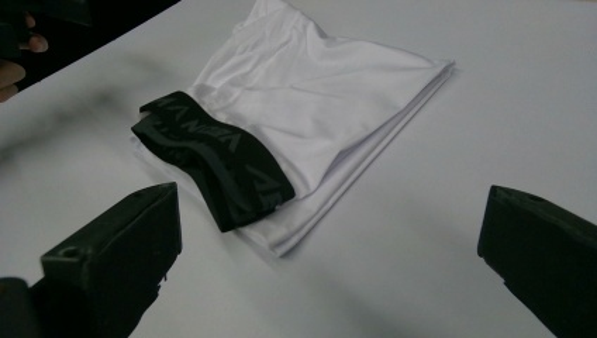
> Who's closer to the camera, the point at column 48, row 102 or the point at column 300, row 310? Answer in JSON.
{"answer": "point at column 300, row 310"}
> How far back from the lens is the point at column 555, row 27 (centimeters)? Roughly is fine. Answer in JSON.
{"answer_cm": 25}
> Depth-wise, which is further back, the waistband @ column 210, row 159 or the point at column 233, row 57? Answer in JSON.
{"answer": "point at column 233, row 57"}
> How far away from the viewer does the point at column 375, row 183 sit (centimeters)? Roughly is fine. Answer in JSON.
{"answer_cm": 20}
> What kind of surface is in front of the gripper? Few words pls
Plain, pale, smooth flat surface
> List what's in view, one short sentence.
A folded white garment with a black waistband, two dark gripper jaws, and part of someone's fingers near a dark object at the top left.
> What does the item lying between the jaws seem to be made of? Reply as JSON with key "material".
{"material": "fabric"}
